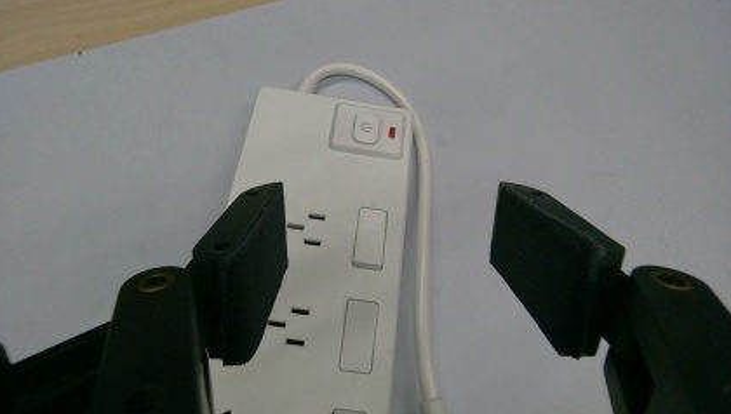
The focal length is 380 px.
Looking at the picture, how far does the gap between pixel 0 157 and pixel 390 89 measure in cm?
21.6

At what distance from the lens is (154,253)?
7.43 inches

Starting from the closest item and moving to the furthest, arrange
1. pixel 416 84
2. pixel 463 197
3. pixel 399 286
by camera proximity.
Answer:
pixel 399 286 < pixel 463 197 < pixel 416 84

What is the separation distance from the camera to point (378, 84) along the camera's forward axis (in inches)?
9.23

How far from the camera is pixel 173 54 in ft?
0.767

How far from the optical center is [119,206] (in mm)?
195

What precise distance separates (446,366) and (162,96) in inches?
8.54

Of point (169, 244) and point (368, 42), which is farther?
point (368, 42)

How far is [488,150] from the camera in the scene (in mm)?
230

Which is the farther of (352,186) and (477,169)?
(477,169)

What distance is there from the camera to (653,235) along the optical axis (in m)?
0.221

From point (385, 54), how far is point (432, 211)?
11.3 centimetres

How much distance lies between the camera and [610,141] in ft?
0.797

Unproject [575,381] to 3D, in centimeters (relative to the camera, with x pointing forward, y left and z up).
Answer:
(18.5, -10.4, -8.7)

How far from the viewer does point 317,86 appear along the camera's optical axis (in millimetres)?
234

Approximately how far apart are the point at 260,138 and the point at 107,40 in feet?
0.527

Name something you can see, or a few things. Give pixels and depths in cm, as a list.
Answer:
- strip [314,164]: 18.9 cm

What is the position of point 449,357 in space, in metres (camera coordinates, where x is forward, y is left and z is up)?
(0.183, -0.041, -0.073)
